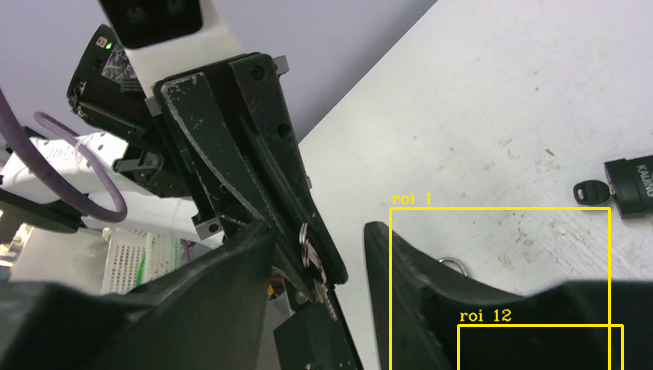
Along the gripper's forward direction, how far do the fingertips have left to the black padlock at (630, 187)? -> 11.2 cm forward.
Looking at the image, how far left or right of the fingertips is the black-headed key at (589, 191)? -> From here, 27.0 cm to the right.
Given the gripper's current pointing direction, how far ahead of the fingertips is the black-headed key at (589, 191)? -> 12.5 cm from the fingertips.
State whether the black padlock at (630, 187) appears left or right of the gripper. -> The black padlock at (630, 187)? right.
